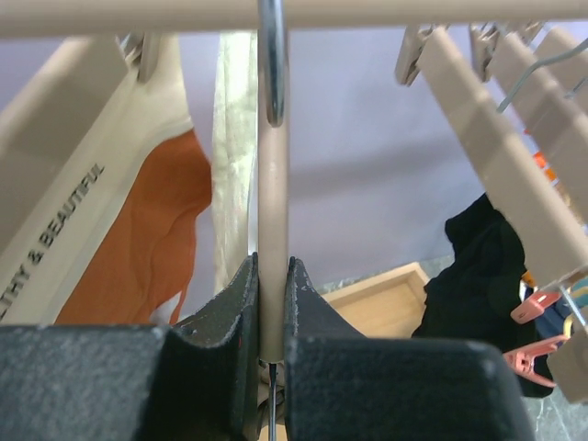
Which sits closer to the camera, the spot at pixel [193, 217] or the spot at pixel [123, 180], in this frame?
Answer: spot at pixel [123, 180]
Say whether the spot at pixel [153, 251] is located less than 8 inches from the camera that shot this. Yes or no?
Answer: No
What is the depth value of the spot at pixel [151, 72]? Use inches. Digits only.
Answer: 8.4
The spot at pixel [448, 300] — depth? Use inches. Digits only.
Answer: 18.6
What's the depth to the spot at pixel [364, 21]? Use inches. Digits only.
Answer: 4.2
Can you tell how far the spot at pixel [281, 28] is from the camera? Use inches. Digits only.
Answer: 3.7
